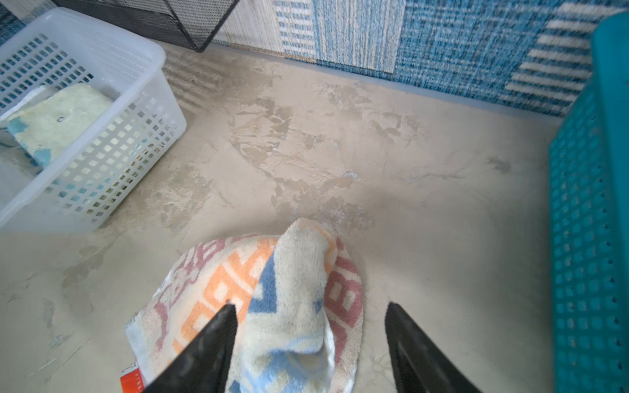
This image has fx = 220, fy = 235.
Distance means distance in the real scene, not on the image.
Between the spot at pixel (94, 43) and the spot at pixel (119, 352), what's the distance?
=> about 43.8 cm
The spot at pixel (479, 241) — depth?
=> about 21.8 cm
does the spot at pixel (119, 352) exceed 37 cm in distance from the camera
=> no
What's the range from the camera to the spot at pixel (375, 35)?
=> about 30.7 cm
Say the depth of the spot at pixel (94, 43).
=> about 36.5 cm
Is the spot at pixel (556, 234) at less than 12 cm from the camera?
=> no
